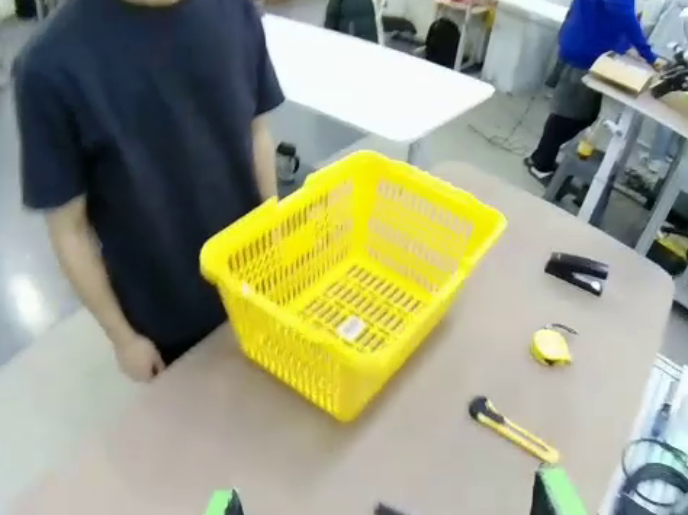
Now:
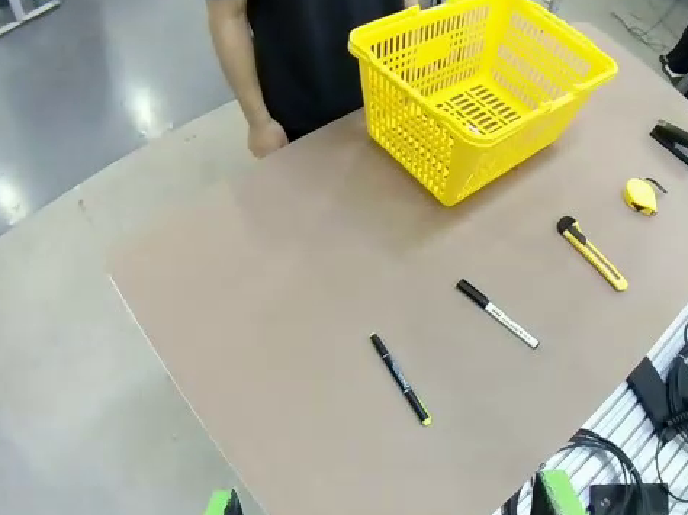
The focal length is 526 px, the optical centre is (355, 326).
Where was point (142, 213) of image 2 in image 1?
[32, 427]
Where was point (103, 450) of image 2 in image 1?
out of view
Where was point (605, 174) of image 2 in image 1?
[508, 333]
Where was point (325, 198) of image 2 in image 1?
[210, 437]
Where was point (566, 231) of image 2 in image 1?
[480, 414]
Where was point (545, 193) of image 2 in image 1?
[448, 376]
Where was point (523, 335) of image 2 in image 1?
out of view
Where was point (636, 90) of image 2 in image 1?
[520, 223]
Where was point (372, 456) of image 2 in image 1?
out of view
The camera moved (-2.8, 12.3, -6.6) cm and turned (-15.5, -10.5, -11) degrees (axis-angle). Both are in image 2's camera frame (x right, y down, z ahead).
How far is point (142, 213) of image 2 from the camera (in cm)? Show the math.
In image 1: (32, 427)
Lens distortion: too large to triangulate
Depth ≈ 176.9 cm
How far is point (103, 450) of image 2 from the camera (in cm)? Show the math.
In image 1: out of view, so can't triangulate
Depth ≈ 142.4 cm
